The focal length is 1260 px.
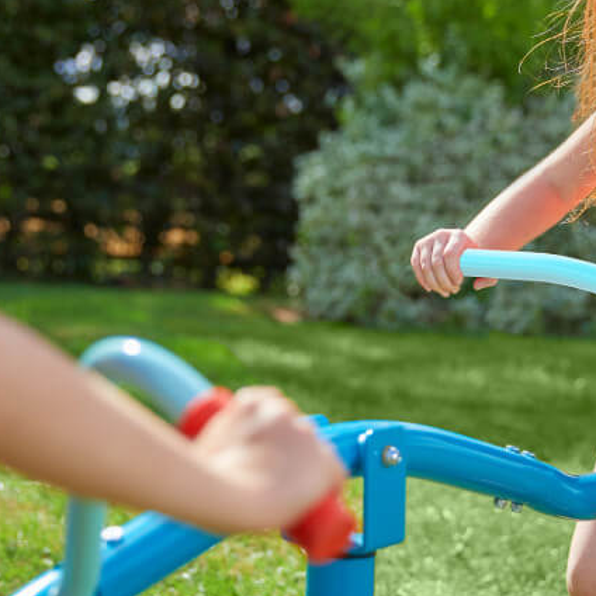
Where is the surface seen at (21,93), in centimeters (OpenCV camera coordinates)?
(-178, -132, 816)

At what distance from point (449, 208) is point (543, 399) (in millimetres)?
2368

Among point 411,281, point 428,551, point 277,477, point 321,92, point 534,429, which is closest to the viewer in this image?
point 277,477

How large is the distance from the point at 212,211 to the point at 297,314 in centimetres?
116

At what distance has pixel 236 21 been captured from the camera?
27.4 ft

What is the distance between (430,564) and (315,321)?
4.21 meters

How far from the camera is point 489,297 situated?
23.7 ft

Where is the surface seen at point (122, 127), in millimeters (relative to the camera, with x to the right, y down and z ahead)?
(-1152, -1126, 8334)

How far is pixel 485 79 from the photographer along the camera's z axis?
24.6 ft

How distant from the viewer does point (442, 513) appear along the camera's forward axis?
12.2 ft

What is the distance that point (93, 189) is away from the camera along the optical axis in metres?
8.35

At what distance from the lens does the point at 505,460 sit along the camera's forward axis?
1.56m

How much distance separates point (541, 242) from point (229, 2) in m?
2.78

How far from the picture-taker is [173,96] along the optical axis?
8.42m

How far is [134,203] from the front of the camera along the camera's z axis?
839cm

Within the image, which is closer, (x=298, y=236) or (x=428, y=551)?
(x=428, y=551)

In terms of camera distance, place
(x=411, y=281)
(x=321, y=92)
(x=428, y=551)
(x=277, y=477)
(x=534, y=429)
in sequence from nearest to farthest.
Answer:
(x=277, y=477), (x=428, y=551), (x=534, y=429), (x=411, y=281), (x=321, y=92)

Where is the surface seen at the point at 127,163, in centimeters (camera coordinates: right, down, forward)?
(-113, -89, 838)

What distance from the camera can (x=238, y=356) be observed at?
5.65 meters

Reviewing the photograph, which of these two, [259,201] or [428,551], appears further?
[259,201]

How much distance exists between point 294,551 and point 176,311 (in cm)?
390

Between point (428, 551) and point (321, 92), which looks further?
point (321, 92)

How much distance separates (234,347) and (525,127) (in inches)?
98.5
